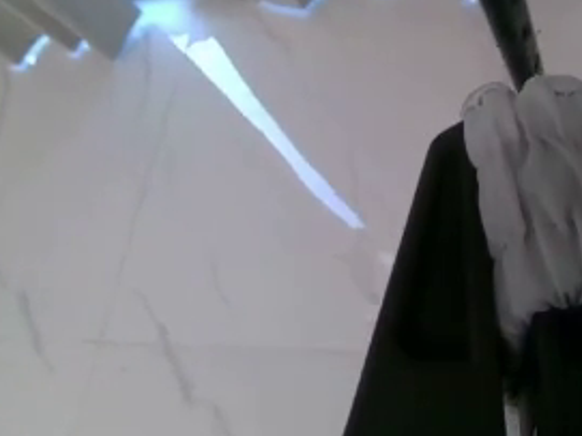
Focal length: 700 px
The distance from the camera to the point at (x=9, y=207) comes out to 1.81m.
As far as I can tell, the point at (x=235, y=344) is 1.39m from the camera.
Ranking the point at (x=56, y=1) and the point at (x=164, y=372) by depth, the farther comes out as the point at (x=56, y=1).
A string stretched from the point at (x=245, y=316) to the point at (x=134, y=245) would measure 0.34m.
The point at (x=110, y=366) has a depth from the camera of 1.51m.
